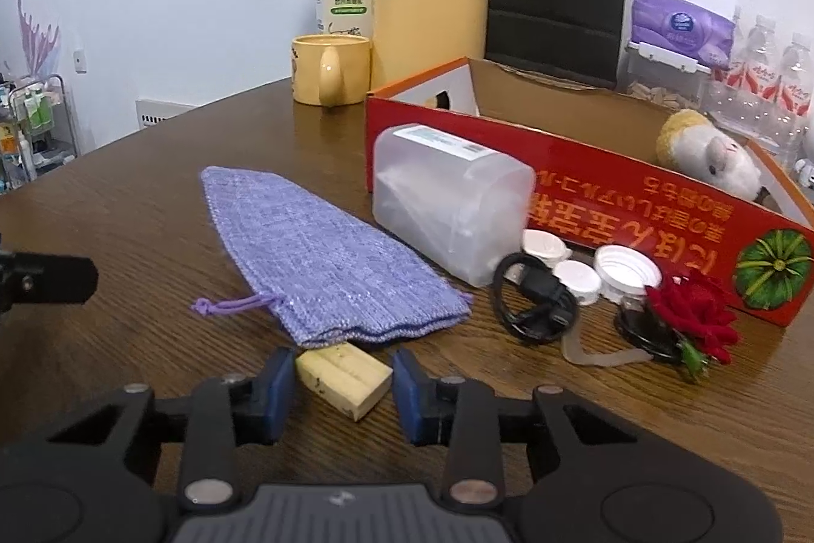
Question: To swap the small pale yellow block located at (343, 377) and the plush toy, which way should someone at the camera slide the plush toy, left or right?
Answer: left

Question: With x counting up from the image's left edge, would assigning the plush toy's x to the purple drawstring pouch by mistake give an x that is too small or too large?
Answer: too large

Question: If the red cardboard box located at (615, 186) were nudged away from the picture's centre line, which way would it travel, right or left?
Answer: right

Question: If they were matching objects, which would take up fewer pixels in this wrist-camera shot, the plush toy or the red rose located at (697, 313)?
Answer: the plush toy

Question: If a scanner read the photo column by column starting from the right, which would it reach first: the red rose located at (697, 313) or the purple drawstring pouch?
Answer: the red rose

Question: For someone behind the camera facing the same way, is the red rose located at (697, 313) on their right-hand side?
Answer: yes

